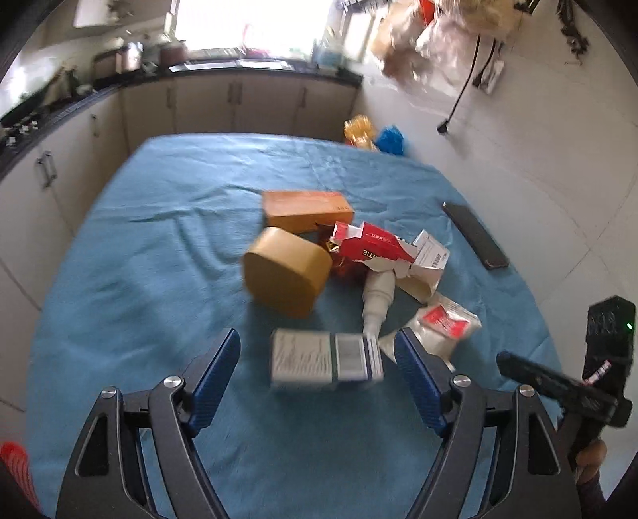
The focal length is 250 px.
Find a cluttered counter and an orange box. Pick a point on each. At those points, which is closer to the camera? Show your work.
Cluttered counter: pixel (234, 64), depth ≈ 101.2 cm
Orange box: pixel (307, 210), depth ≈ 27.4 cm
Compare the depths: 27.4 < 101.2
Answer: orange box
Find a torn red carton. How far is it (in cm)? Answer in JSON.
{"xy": [373, 246], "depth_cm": 22.8}
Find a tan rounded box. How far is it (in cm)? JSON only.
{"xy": [285, 272], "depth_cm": 16.9}
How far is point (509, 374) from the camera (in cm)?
13.9
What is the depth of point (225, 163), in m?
0.354
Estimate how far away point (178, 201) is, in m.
0.274
